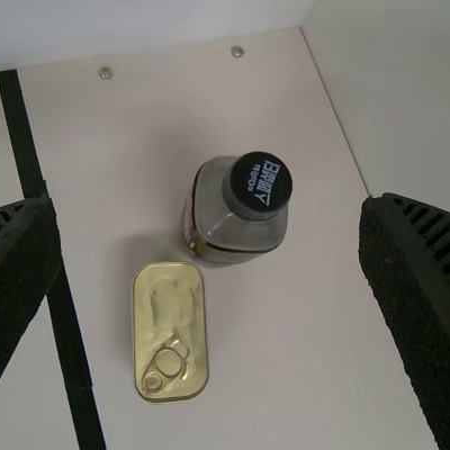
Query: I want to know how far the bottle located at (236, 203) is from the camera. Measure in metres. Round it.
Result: 0.25
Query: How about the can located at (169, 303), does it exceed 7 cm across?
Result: No.
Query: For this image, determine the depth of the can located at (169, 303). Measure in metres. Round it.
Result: 0.34
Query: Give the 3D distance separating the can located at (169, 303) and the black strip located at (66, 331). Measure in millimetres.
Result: 94
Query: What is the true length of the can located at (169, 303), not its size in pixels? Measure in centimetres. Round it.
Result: 10
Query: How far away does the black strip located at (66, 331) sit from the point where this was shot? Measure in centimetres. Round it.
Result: 36
